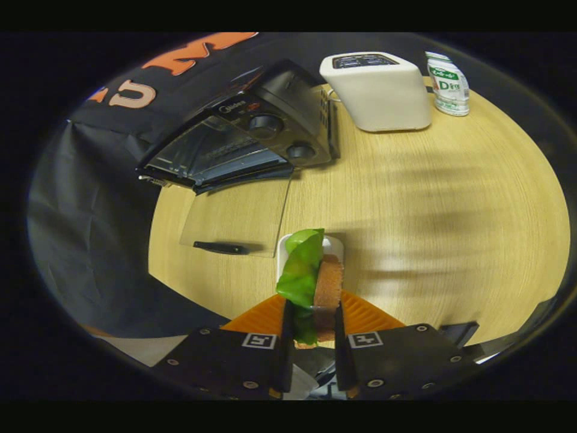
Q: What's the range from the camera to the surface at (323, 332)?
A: Approximately 11 cm.
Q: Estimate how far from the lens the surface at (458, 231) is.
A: Approximately 16 cm.
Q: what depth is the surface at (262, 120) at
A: Approximately 18 cm.
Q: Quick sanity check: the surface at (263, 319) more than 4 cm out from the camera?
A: Yes.
